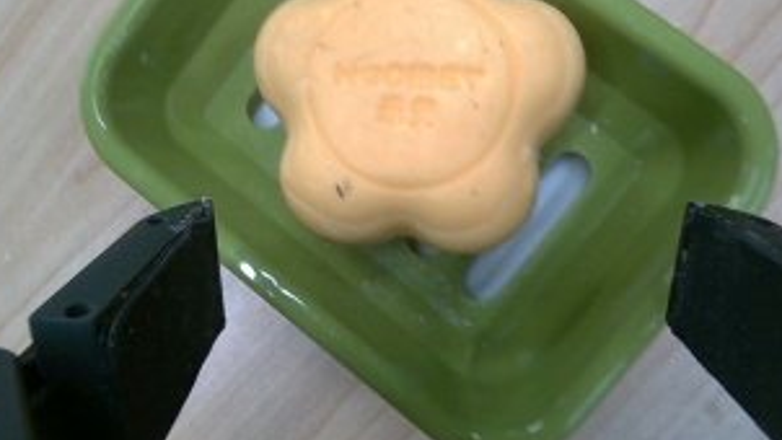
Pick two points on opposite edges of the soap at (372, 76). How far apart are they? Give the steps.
True size ≈ 5.6 cm
Endpoints: (260, 28), (536, 146)
Size in pixels = √((536 - 260)² + (146 - 28)²) = 300 px
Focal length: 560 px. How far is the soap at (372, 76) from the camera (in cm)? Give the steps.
Depth = focal length × true size / size in pixels = 560 × 5.6 / 300 = 10.5 cm
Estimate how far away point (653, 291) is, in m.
0.109
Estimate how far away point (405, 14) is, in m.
0.102
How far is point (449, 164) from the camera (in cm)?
10.0
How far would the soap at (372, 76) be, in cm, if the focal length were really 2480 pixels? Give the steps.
Depth = focal length × true size / size in pixels = 2480 × 5.6 / 300 = 46.3 cm
